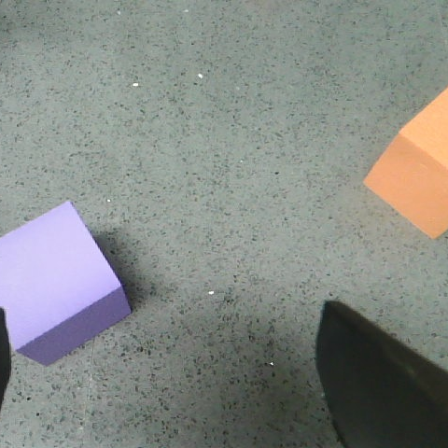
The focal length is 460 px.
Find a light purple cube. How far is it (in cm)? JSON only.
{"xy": [47, 271], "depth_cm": 24.3}
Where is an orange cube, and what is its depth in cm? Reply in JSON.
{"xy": [418, 175], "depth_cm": 28.3}
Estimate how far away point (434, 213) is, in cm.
29.3
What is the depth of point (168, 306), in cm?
29.4
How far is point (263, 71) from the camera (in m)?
0.374
